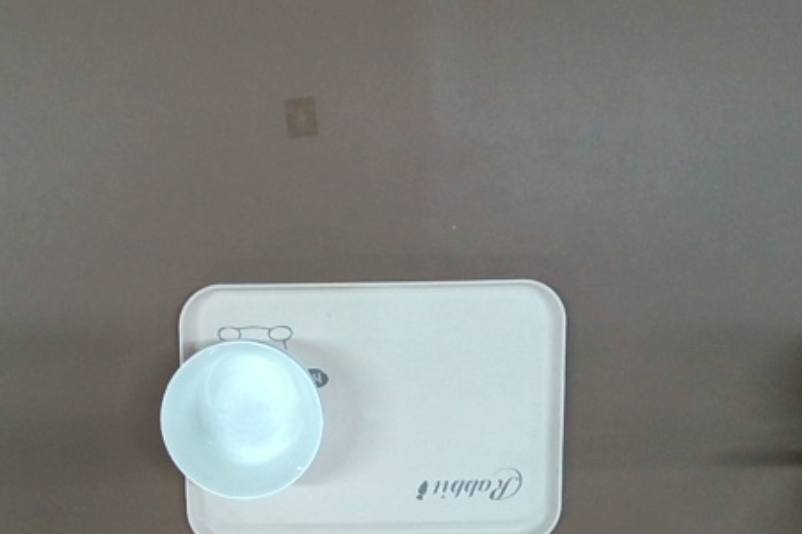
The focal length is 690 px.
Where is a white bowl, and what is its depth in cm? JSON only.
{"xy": [240, 412], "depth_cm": 54.5}
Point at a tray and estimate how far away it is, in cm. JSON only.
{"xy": [438, 376], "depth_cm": 55.6}
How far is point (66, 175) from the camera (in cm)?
54.4
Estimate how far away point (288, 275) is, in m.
0.55
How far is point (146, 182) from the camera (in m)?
0.54
